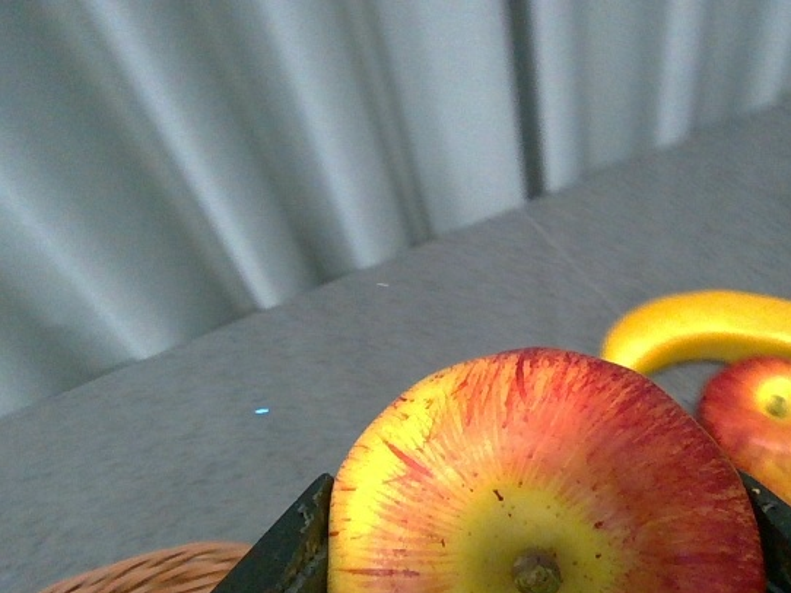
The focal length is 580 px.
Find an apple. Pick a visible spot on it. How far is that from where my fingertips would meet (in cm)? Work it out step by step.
Where the fingertips would meet: at (525, 465), depth ≈ 10.2 cm
Apple: at (543, 536), depth ≈ 7.9 cm
Ahead = object depth - fingertip depth = 7.9 - 10.2 = -2.3 cm
Right of the fingertips ≈ 0.0 cm
Down from the fingertips ≈ 0.6 cm
Distance = sqrt(ahead^2 + right^2 + down^2) = sqrt((-2.3)^2 + 0.0^2 + 0.6^2) = 2.4 cm
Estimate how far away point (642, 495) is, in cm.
7.8
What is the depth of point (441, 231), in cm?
52.1
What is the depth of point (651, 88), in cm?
51.0
